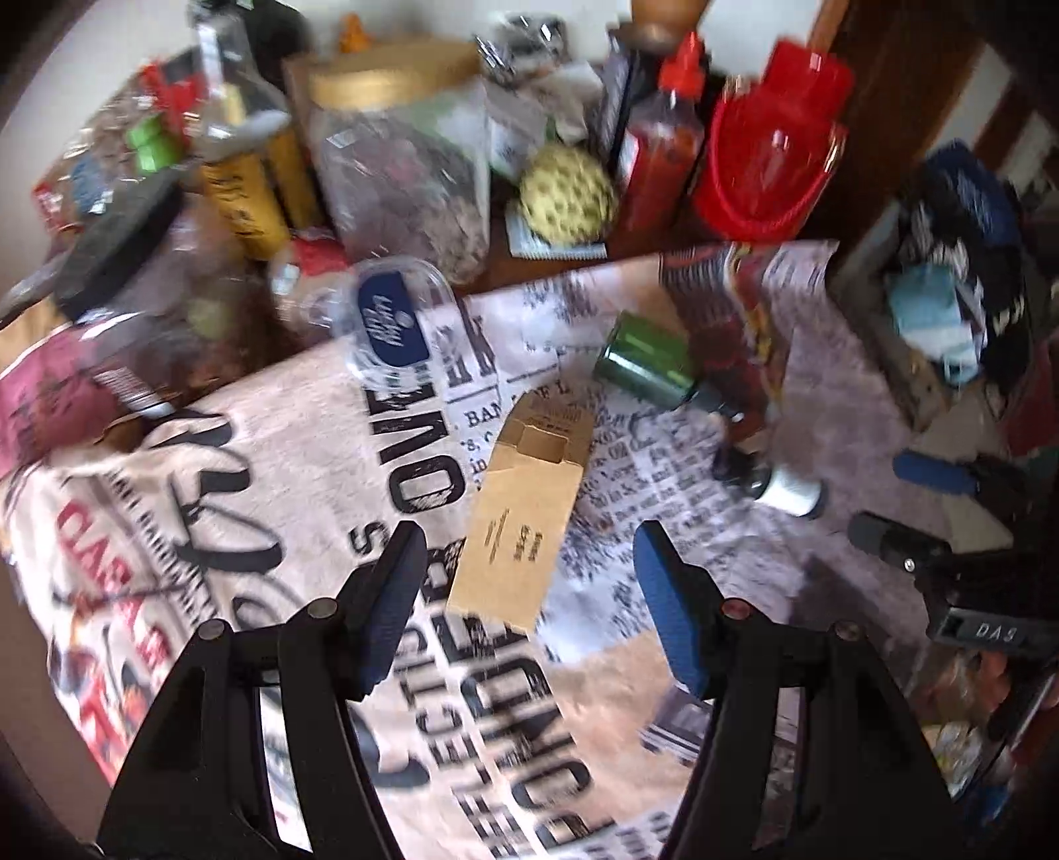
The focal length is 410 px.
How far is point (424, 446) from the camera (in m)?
0.210
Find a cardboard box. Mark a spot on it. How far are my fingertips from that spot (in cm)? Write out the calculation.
Where the fingertips would meet: at (529, 532), depth ≈ 13.1 cm
Cardboard box: at (538, 461), depth ≈ 16.6 cm
Forward = object depth − fingertip depth = 16.6 − 13.1 = 3.5 cm
Right of the fingertips ≈ 0.4 cm
Down from the fingertips ≈ -2.1 cm
Distance = √(forward² + right² + down²) = √(3.5² + 0.4² + (-2.1)²) = 4.1 cm
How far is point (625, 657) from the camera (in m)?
0.173
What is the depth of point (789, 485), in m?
0.189
